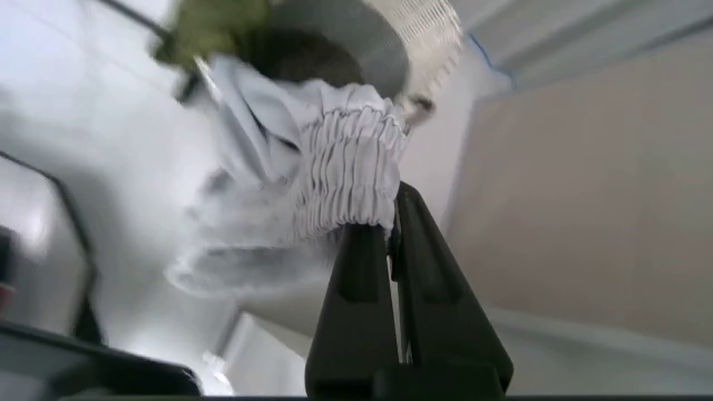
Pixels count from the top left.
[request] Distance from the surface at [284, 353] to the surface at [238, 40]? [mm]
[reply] ~495 mm
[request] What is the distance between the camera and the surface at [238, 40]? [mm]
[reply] 515 mm or so.
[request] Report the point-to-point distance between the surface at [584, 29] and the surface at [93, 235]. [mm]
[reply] Somewhere around 1514 mm.
